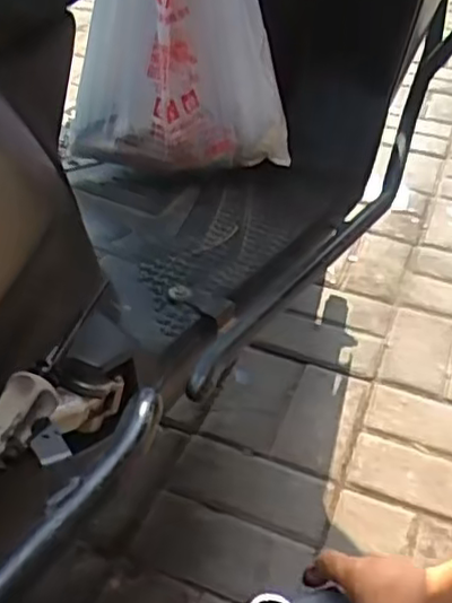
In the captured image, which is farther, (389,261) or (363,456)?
(389,261)

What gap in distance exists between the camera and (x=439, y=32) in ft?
3.490

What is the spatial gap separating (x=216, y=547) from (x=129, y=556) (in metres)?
0.102

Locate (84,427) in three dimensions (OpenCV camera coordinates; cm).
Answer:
(-9.1, 8.0, 47.1)

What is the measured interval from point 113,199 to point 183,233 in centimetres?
11.2

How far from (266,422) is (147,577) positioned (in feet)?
0.942

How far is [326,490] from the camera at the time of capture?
3.159 ft

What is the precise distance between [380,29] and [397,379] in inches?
20.26

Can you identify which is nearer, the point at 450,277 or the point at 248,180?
the point at 248,180

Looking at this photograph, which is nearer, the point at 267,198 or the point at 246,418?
the point at 267,198

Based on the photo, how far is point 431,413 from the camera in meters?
1.093

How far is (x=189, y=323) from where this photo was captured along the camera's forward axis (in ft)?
2.072

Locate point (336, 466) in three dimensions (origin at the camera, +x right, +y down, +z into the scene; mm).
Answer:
(144, 217, 994)

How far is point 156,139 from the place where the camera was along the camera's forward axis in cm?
82.6

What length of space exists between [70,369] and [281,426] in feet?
2.022

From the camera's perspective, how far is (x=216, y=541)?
34.78 inches

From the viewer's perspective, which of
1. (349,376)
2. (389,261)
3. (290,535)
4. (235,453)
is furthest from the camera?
(389,261)

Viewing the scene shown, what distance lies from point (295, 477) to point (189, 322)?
418 mm

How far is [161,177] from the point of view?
0.887 metres

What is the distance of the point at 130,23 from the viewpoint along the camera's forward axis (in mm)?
752

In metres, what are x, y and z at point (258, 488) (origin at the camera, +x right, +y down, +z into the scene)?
(0.040, 0.237, 0.955)

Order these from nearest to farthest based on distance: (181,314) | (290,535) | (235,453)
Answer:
(181,314) < (290,535) < (235,453)

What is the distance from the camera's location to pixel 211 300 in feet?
2.168
